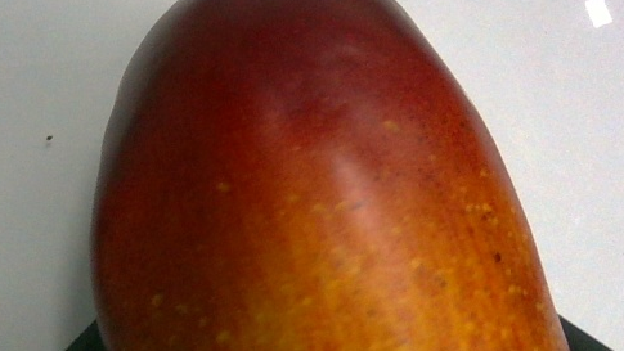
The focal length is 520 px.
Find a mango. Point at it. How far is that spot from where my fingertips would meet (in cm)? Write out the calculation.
Where the fingertips would meet: pixel (311, 289), depth ≈ 10.0 cm
Mango: pixel (331, 239), depth ≈ 5.8 cm
Forward = object depth − fingertip depth = 5.8 − 10.0 = -4.2 cm
Right of the fingertips ≈ -0.1 cm
Down from the fingertips ≈ -1.5 cm
Straight-line distance = √(forward² + right² + down²) = √((-4.2)² + (-0.1)² + (-1.5)²) = 4.5 cm
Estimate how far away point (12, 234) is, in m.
0.110
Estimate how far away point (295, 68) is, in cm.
6.6
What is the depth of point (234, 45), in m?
0.069
